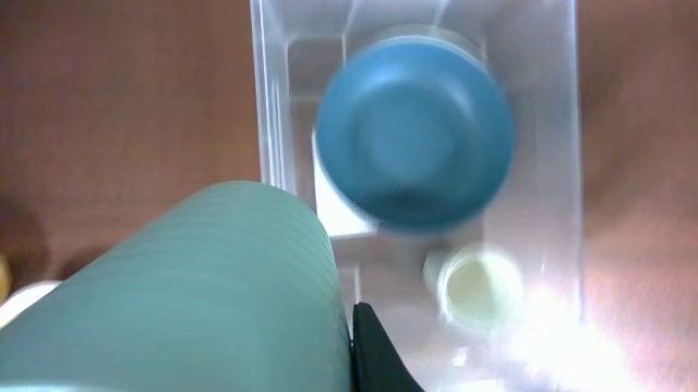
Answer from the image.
Along the optical axis, point (561, 348) is offset behind point (84, 61) by 2.5 in.
Relative to the camera, point (193, 38) sits at a depth of 16.0 in.
Looking at point (604, 145) and point (28, 203), the one further back is point (604, 145).
Relative to the camera, point (554, 152) sits at a depth of 17.9 in.
In this image, the depth of point (160, 71) is roughly 15.9 in.
